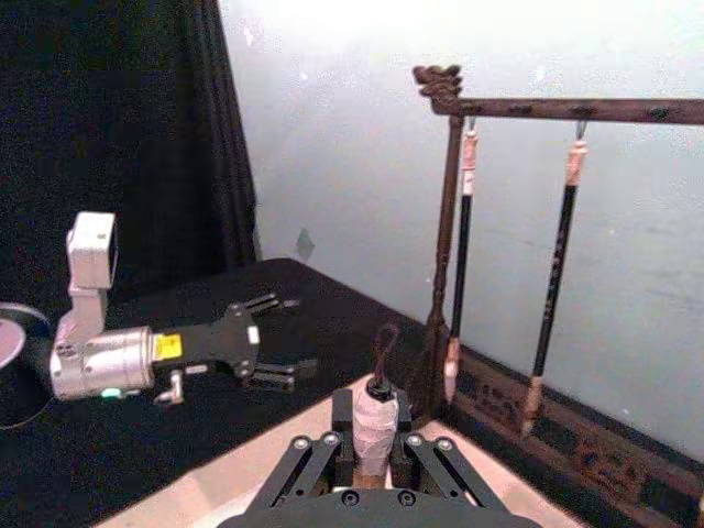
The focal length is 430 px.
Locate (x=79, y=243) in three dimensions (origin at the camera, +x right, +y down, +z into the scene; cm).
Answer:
(-17.7, -1.4, 28.2)

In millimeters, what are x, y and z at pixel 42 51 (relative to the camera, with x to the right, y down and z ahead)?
(-539, -375, 753)

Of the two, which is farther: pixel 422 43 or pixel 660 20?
pixel 422 43

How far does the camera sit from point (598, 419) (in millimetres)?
483

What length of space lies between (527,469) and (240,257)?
0.803 meters

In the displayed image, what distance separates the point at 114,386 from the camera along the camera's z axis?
38.0 centimetres

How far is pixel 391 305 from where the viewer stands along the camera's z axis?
0.750 metres

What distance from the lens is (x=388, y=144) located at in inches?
25.40

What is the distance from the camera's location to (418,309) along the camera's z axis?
2.294ft

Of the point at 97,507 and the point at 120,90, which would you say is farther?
the point at 120,90

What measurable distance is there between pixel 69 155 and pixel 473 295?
0.780m

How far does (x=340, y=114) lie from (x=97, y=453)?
0.574 m

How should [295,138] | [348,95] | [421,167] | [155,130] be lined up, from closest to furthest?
[421,167], [348,95], [295,138], [155,130]

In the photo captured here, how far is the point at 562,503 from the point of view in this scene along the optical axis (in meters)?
0.386

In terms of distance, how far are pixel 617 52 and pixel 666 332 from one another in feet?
0.889

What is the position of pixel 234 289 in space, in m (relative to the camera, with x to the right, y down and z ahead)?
(-0.222, 0.049, 0.840)

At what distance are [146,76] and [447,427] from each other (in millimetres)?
852

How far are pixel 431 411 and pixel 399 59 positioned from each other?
452 mm

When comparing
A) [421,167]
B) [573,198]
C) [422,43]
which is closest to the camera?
[573,198]

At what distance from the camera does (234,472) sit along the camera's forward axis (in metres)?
0.436

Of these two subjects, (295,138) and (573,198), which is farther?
(295,138)

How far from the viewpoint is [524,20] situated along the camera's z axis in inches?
17.38

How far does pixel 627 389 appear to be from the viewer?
0.470 metres
